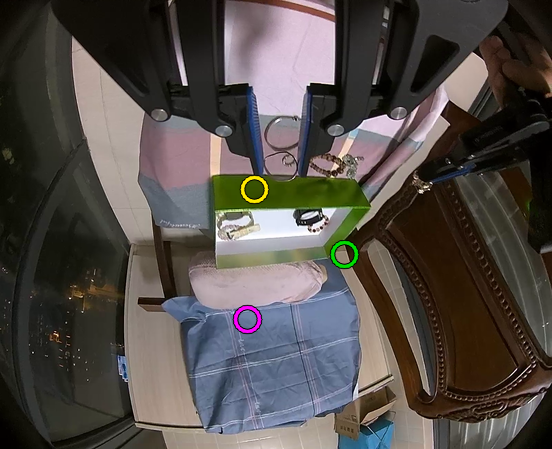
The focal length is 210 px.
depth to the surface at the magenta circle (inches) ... 39.0
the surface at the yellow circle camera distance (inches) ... 12.4
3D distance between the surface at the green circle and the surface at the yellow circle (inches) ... 52.6
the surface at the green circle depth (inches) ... 59.7
